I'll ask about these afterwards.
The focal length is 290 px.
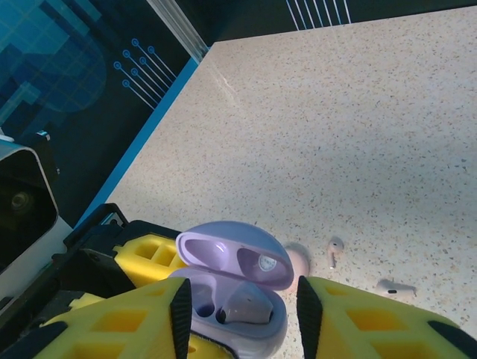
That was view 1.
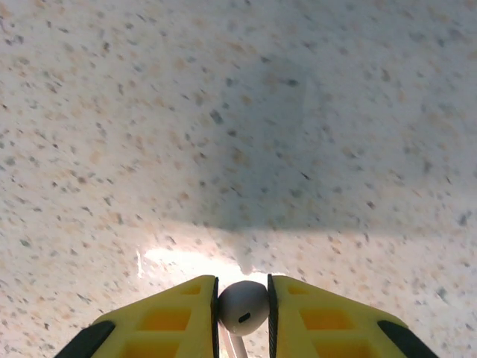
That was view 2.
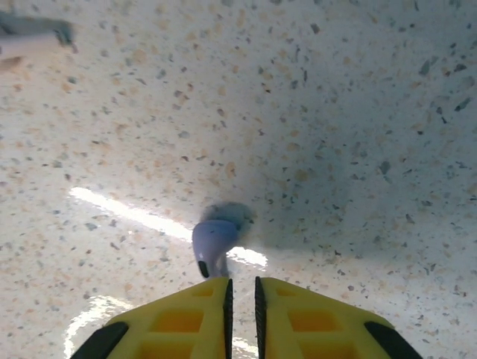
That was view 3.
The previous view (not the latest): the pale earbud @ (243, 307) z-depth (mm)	88
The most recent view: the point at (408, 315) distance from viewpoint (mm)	111
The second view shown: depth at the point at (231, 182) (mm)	109
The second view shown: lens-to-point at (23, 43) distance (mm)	101
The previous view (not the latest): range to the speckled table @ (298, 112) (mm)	101
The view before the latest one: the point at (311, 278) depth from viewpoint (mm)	118
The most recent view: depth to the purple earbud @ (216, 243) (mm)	102
